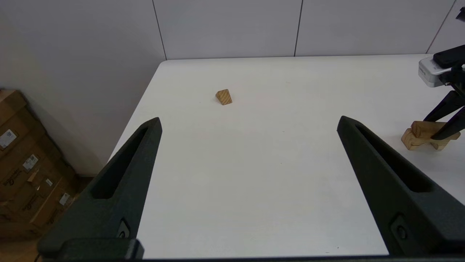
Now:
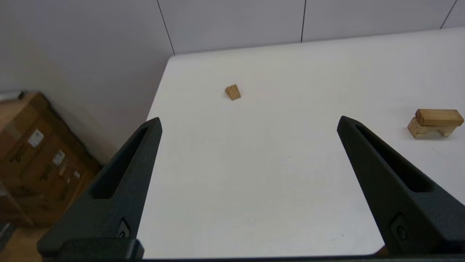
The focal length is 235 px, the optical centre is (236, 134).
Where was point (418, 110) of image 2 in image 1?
[414, 122]
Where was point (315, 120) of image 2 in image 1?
[308, 128]
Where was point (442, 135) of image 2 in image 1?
[436, 148]
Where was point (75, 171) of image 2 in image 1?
[47, 179]
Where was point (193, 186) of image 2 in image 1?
[175, 188]
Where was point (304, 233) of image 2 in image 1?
[295, 243]
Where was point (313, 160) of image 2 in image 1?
[306, 167]
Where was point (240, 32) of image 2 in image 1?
[235, 41]
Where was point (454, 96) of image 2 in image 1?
hidden
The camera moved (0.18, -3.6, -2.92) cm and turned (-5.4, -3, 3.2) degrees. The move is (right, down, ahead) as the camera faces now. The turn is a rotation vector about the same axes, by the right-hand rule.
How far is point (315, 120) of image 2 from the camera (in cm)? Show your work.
Match in image 1: (308, 128)
Lens distortion: small
Corrected for the turn = (308, 128) rotated by (5.4, 3, -3.2) degrees = (321, 101)
Disparity in y = 101 - 120 = -19 px
Pixels from centre = 101 - 134 = -33 px
Depth = (focal length * move down - pixels from centre * move ahead) / disparity = (235 * (-3.6) - (-33) * (-2.92)) / (-19) = (-846 - 96.36) / (-19) = -942.36 / (-19) = 49.6 cm
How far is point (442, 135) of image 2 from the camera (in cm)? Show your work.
Match in image 1: (436, 148)
Lens distortion: small
Corrected for the turn = (436, 148) rotated by (5.4, 3, -3.2) degrees = (458, 114)
Disparity in y = 114 - 135 = -21 px
Pixels from centre = 114 - 134 = -20 px
Depth = (focal length * move down - pixels from centre * move ahead) / disparity = (235 * (-3.6) - (-20) * (-2.92)) / (-21) = (-846 - 58.4) / (-21) = -904.4 / (-21) = 43.1 cm
